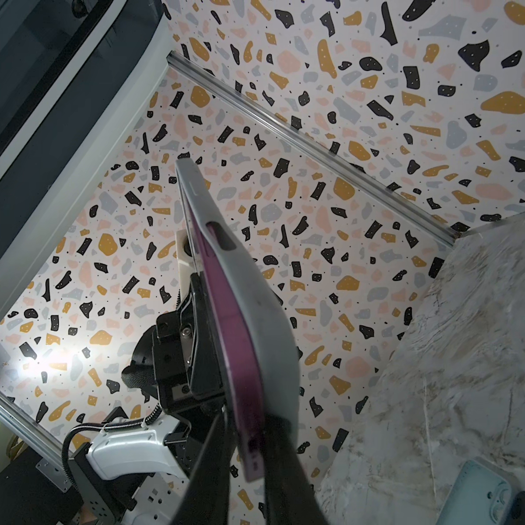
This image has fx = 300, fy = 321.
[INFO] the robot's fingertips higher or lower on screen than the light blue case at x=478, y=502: Higher
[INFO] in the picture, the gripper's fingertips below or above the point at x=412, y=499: Above
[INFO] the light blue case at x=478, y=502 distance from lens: 35.1 cm
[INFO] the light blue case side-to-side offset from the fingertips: Right: 27.9 cm
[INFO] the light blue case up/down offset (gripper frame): Down: 31.1 cm
